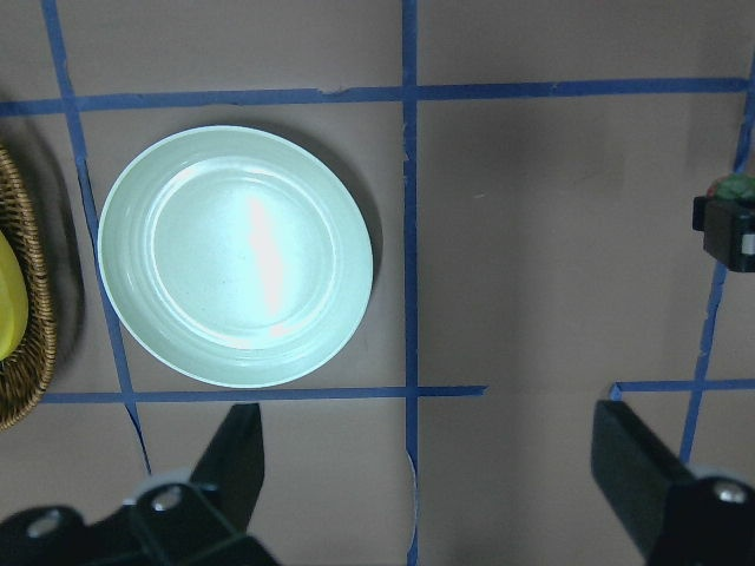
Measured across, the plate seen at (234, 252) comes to 19.6 cm.
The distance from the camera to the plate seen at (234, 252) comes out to 41.3 cm.
